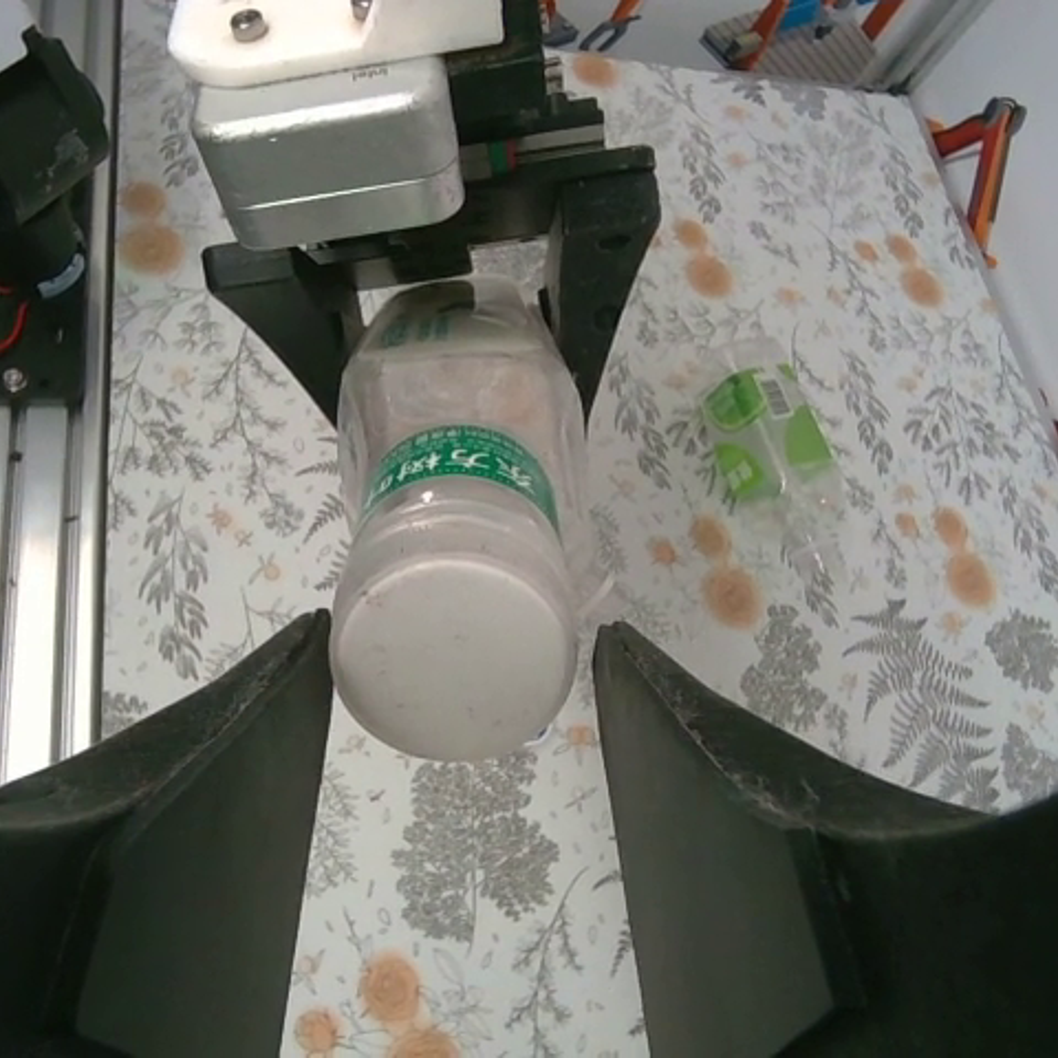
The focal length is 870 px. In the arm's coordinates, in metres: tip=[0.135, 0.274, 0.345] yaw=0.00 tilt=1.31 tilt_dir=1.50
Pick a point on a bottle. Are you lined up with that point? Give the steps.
Bottle: at (450, 474)
Where the gripper would land if lowered vertically: (461, 636)
Offset right in the image: about -0.003 m
Offset up in the image: about 0.029 m
Image right, in the arm's axes = (cos(yaw), sin(yaw)) = (cos(0.00), sin(0.00)) = (1.000, 0.000)
Image up, in the arm's axes = (-sin(yaw), cos(yaw)) = (0.000, 1.000)
Move = offset right * image right + offset up * image up = -0.003 * (1.000, 0.000) + 0.029 * (0.000, 1.000) = (-0.003, 0.029) m
New position = tip + move = (0.135, 0.274) + (-0.003, 0.029) = (0.132, 0.303) m
Length of the move = sqrt((-0.003)^2 + 0.029^2) = 0.029 m
Lined up (within 0.02 m)? 0.029 >= 0.02, so no
